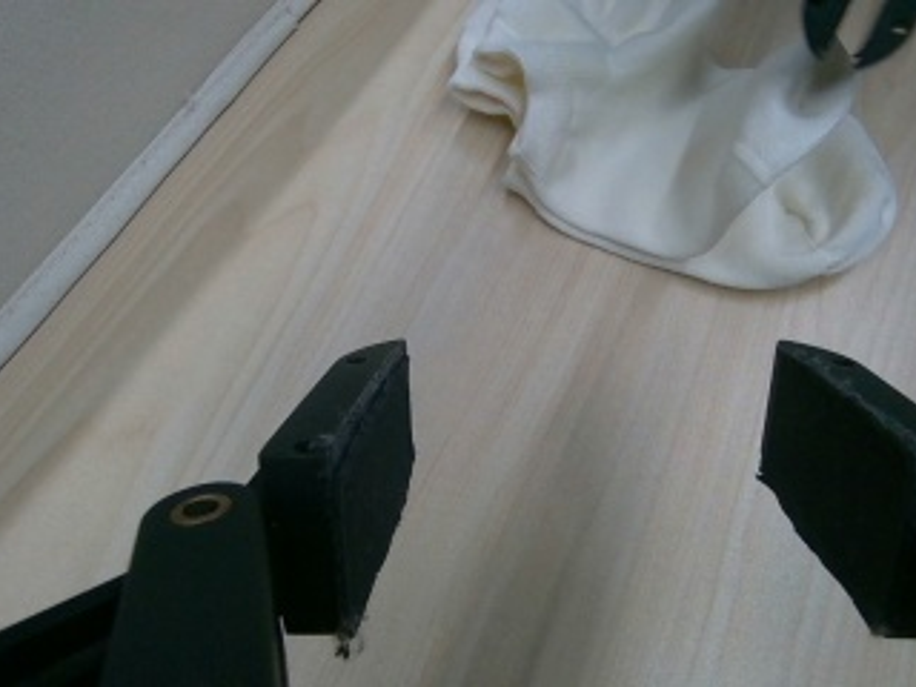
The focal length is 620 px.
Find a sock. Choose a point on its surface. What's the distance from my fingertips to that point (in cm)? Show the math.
Where the fingertips would meet: at (588, 385), depth ≈ 11.4 cm
Sock: at (674, 158), depth ≈ 21.3 cm
Forward = object depth - fingertip depth = 21.3 - 11.4 = 9.9 cm
Right of the fingertips ≈ 3.8 cm
Down from the fingertips ≈ -7.1 cm
Straight-line distance = √(forward² + right² + down²) = √(9.9² + 3.8² + (-7.1)²) = 12.8 cm
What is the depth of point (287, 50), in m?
0.222
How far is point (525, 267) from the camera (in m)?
0.194
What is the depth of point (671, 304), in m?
0.191
